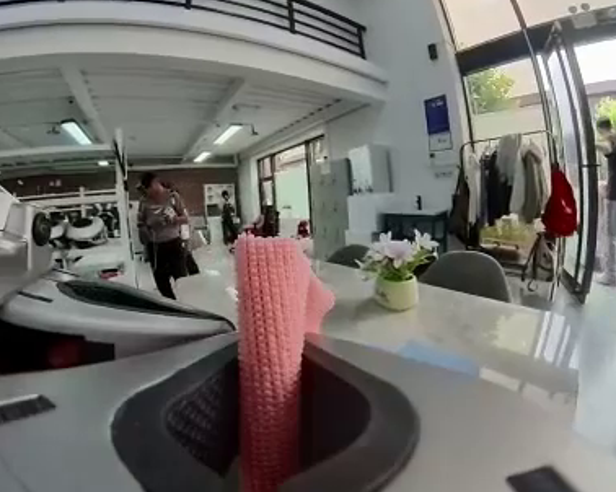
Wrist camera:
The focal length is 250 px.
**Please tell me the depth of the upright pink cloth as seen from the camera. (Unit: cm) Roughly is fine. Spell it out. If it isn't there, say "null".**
six centimetres

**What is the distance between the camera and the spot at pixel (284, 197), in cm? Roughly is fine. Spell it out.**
five hundred thirty-eight centimetres

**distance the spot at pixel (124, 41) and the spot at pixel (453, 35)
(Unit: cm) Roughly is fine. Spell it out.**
three hundred eighty-three centimetres

